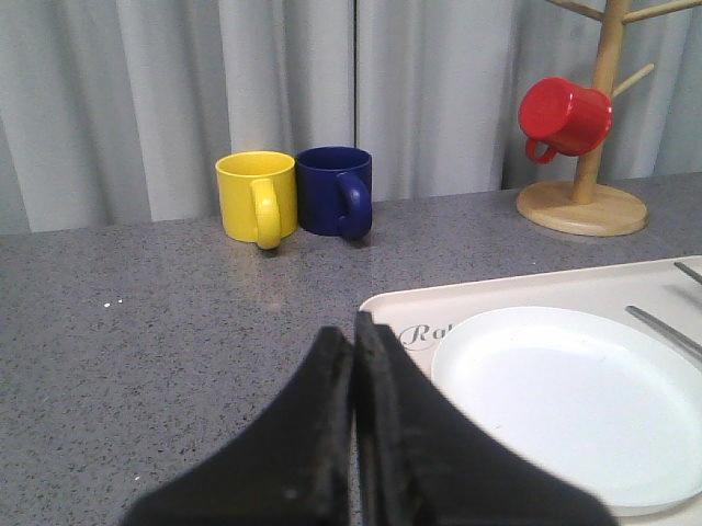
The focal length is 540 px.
[request] Give me the depth of pixel (x=59, y=426). (Unit: inches) Just the number.
[reply] 14.4
[request] How far back from the lens is pixel (x=66, y=201), in inches? Just the number.
[reply] 25.3
[request] What is the distance between the camera and pixel (x=245, y=368), in inches? Just the number.
[reply] 16.4
[request] Depth of pixel (x=417, y=112) from the viewer, in inches? Just the number.
[reply] 26.8
[request] Roughly how far is pixel (x=59, y=426) from pixel (x=66, y=201) in the actual scene, in inches? Just the number.
[reply] 14.0
[request] Tell me how far into the scene pixel (x=358, y=53) sits, measured from the camera. (Unit: inches) Just the number.
[reply] 24.7
[request] What's the depth of pixel (x=301, y=224) in this frame, in inches? Just the number.
[reply] 25.3
